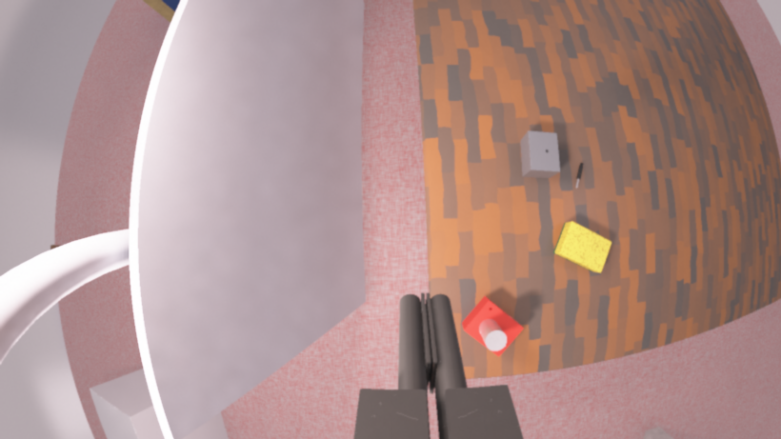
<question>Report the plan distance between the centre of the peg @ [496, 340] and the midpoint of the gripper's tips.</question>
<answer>13.4 cm</answer>
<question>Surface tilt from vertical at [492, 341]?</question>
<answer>90°</answer>
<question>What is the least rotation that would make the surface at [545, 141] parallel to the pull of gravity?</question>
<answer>90°</answer>
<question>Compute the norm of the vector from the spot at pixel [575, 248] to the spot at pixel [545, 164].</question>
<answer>14.5 cm</answer>
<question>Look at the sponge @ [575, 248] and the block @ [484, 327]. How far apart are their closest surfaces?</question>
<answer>13.0 cm</answer>
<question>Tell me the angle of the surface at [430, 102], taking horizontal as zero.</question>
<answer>0°</answer>
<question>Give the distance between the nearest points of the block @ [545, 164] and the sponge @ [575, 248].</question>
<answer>8.2 cm</answer>
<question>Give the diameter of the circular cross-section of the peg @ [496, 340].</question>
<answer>3.0 cm</answer>
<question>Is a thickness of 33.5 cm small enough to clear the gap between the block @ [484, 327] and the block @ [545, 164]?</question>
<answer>No</answer>
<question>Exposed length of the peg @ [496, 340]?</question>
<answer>6.4 cm</answer>
